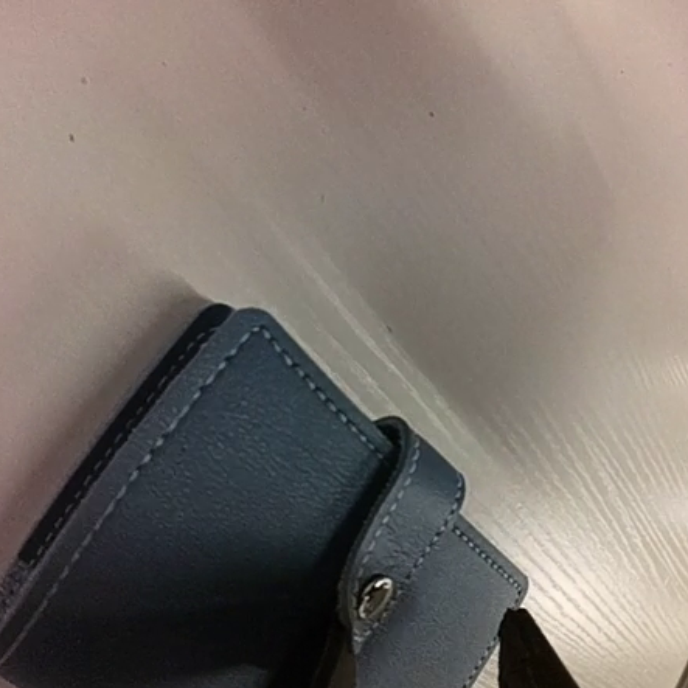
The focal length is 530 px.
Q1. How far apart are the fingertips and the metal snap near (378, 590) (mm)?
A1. About 14 mm from the metal snap near (378, 590).

